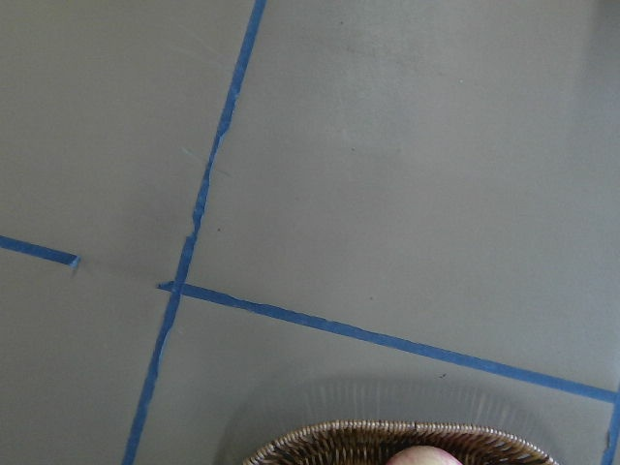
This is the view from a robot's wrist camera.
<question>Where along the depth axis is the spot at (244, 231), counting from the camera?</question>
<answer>393 mm.</answer>
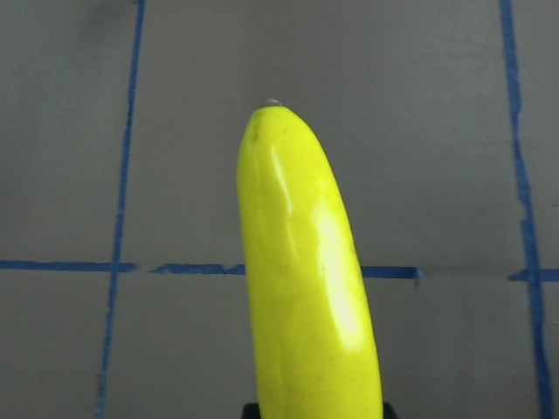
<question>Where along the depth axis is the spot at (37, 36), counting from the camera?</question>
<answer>541 mm.</answer>
